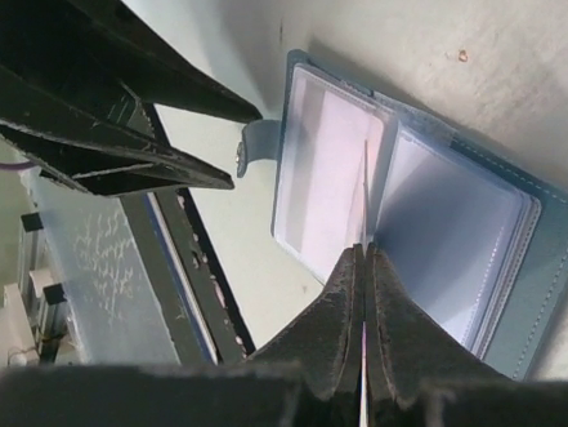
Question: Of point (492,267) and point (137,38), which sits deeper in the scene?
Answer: point (137,38)

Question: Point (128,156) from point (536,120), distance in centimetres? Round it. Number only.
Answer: 20

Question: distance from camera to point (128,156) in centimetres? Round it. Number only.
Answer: 29

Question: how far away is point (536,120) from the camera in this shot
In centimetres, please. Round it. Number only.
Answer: 17

